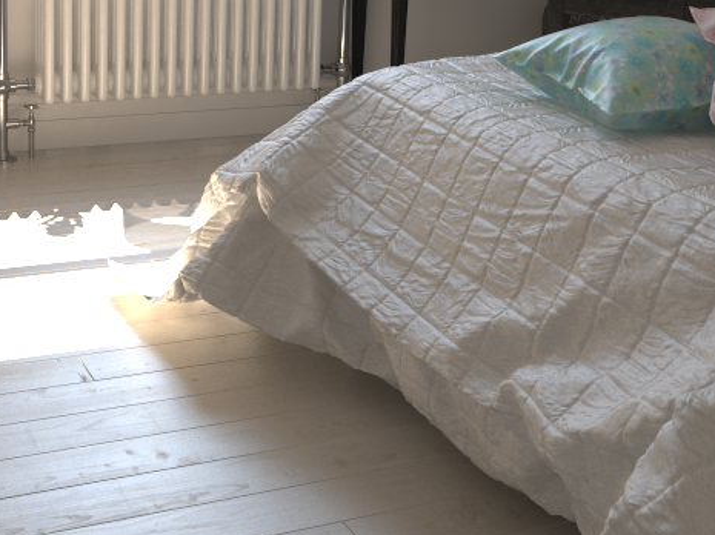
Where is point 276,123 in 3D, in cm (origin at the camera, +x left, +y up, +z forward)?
(24, 42, 399)

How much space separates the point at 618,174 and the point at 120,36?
2139 millimetres

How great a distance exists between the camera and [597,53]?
1.95m

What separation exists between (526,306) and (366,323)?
0.50 m

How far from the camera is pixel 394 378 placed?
2159 mm

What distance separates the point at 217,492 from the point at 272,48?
2.02 meters

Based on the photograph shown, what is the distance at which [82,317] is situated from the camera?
2.55 metres

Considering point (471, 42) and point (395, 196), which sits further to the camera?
point (471, 42)

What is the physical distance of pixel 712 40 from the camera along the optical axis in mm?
1905

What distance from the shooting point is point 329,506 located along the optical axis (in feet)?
6.32

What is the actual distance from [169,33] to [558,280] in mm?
2141

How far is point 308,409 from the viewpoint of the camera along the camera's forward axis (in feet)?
7.26

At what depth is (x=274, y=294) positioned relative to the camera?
2284 millimetres

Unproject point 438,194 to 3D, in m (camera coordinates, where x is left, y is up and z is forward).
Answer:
(-0.12, 0.11, 2.00)

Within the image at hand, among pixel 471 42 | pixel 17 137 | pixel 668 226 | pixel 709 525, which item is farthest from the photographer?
pixel 471 42

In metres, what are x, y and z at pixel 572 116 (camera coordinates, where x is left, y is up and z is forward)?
(-0.32, 0.22, 1.99)

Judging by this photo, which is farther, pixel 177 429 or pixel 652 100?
pixel 177 429

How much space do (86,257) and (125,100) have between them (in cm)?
101

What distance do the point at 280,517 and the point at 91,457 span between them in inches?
12.6

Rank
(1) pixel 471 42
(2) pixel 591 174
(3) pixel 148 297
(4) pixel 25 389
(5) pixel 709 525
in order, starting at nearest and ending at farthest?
(5) pixel 709 525
(2) pixel 591 174
(4) pixel 25 389
(3) pixel 148 297
(1) pixel 471 42

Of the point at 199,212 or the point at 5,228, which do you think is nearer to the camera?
the point at 199,212

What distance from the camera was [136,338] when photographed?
2462 millimetres

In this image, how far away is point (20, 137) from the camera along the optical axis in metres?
3.68
